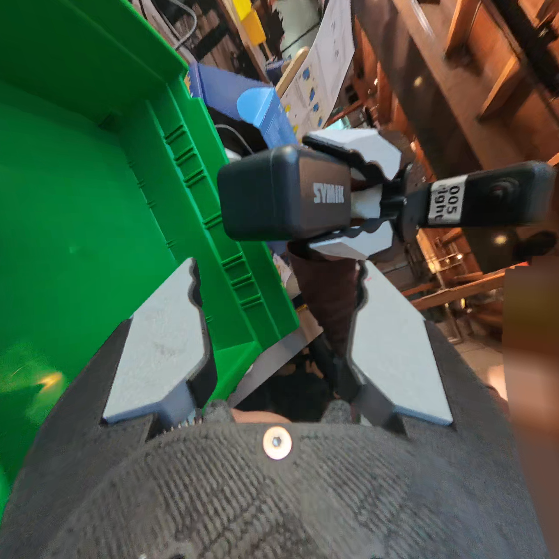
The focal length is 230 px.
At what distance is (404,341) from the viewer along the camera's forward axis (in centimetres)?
7.8

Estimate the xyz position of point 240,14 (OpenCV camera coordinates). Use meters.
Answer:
(-0.264, -1.814, 1.603)

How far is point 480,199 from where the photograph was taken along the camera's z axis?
0.620 feet

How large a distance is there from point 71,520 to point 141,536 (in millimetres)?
13

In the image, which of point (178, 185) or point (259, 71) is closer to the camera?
point (178, 185)

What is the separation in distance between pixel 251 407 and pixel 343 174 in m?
0.422

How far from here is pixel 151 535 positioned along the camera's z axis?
39 millimetres

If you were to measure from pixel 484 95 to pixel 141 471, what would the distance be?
18.630 feet

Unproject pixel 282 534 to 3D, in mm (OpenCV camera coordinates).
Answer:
(1, 42, 39)

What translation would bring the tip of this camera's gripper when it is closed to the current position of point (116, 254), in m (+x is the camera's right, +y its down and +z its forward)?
(-0.136, -0.006, 0.044)

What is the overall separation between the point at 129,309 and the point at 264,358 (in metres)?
0.217

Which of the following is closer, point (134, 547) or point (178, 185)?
point (134, 547)

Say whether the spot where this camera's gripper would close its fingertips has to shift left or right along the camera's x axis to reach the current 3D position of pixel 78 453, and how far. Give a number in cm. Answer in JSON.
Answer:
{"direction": "left", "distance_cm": 4.4}

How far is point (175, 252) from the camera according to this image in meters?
0.256

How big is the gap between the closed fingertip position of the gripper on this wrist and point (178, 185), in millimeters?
158

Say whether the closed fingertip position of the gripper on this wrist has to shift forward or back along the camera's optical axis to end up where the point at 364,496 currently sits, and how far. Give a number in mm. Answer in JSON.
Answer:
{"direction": "back", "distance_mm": 110}

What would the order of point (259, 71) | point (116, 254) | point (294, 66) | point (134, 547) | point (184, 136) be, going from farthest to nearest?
point (259, 71)
point (294, 66)
point (184, 136)
point (116, 254)
point (134, 547)

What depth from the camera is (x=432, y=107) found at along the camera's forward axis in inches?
156.10

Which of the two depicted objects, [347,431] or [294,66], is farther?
[294,66]

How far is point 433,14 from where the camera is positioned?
399.0 centimetres

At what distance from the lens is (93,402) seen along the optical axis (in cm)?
6.1

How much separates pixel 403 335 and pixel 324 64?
0.851m

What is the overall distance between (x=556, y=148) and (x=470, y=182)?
14.936ft

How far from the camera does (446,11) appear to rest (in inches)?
152.34

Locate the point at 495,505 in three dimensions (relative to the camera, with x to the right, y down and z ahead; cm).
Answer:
(4.1, 4.3, 4.5)

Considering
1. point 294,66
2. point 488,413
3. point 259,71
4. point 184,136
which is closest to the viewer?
point 488,413

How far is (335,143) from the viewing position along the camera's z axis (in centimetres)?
14.1
